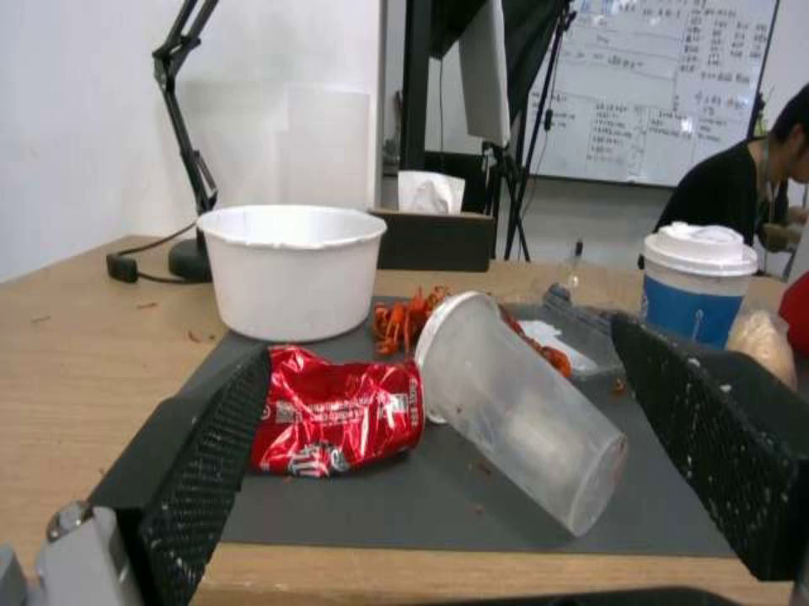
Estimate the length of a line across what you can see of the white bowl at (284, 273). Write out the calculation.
True span ≈ 18.0 cm
Endpoints: (212, 273), (374, 273)
Span in pixels = 374 − 212 = 162 px
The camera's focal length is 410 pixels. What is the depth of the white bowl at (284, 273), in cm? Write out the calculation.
Distance = focal length × true span / span in pixels = 410 × 18.0 / 162 = 45.6 cm
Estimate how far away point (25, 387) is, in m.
0.363
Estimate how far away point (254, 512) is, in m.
0.254
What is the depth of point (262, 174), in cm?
80.7
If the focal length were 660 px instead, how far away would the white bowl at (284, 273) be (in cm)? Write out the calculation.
Distance = focal length × true span / span in pixels = 660 × 18.0 / 162 = 73.3 cm
